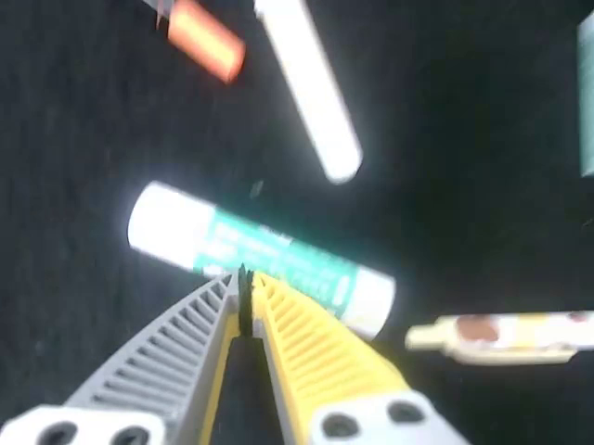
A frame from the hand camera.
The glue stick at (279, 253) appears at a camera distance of 5.3 inches.
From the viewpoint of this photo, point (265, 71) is 6.4 inches away.
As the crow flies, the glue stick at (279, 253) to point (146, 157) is 2.5 inches.
